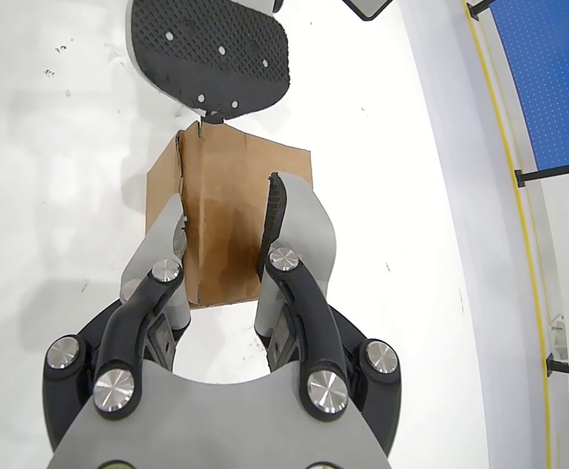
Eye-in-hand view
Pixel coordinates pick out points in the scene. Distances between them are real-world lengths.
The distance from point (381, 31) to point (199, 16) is 38 centimeters.
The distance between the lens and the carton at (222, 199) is 12 centimeters.
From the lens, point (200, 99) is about 9 centimeters away.
